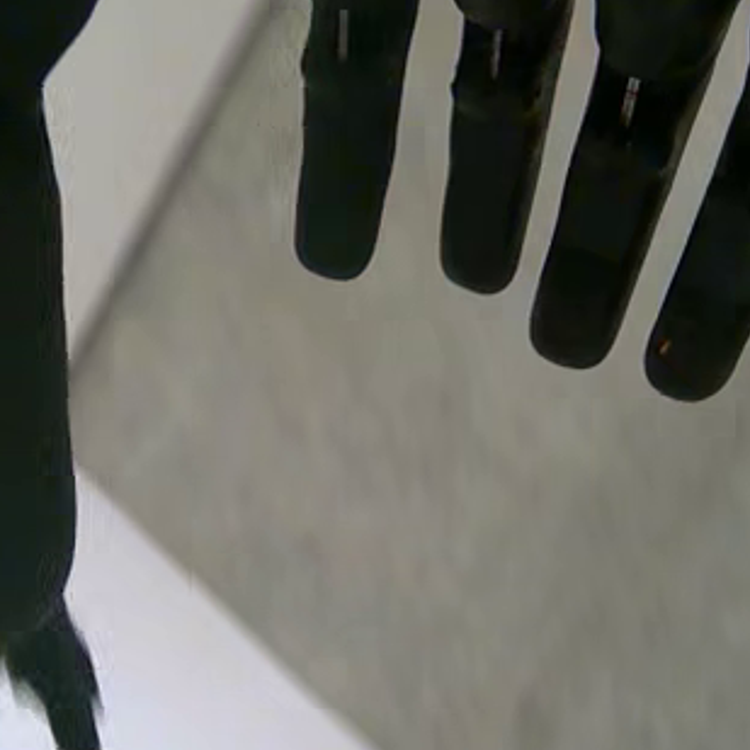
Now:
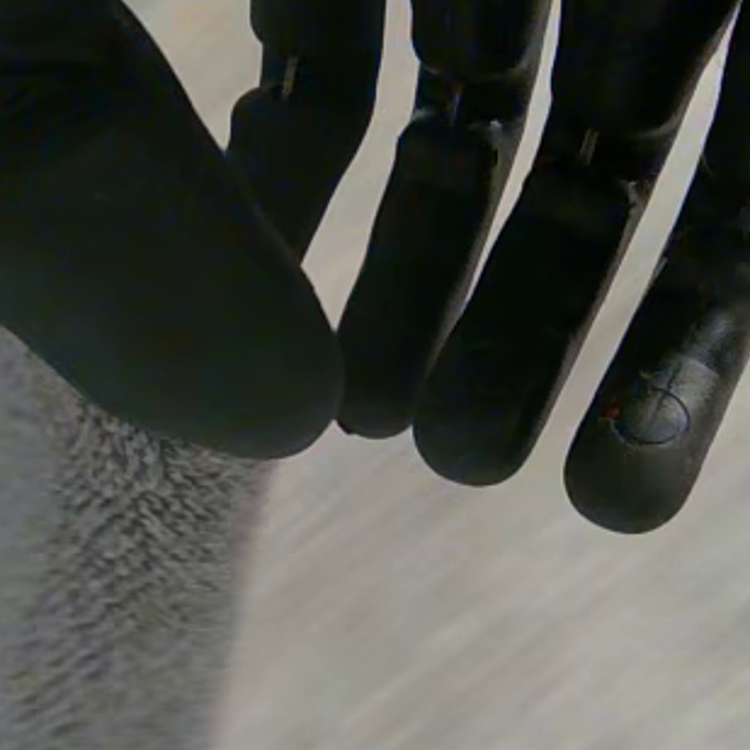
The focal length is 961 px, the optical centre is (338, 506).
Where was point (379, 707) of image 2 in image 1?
[702, 706]
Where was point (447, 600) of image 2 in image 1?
[736, 599]
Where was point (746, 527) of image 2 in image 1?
out of view
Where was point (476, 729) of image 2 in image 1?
out of view
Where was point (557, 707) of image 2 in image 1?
out of view
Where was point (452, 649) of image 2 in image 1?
out of view
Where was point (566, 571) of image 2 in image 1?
out of view
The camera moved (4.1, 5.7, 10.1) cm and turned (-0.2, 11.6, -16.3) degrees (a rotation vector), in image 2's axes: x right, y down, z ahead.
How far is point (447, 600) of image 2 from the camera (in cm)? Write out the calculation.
Match in image 1: (736, 599)
Lens distortion: small
Without the rotation = (736, 599) rotated by (0.2, -11.6, 16.3) degrees = (487, 666)
Disparity in y = 666 − 600 = 66 px
Pixels from centre = 666 − 506 = 160 px
Depth = (focal length × move down − pixels from centre × move ahead) / disparity = (961 × 5.7 − 160 × 10.1) / 66 = (5477.7 − 1616) / 66 = 3861.7 / 66 = 58.5 cm
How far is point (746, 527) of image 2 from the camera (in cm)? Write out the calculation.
Match in image 1: out of view, so can't triangulate
Estimated depth ≈ 53.6 cm
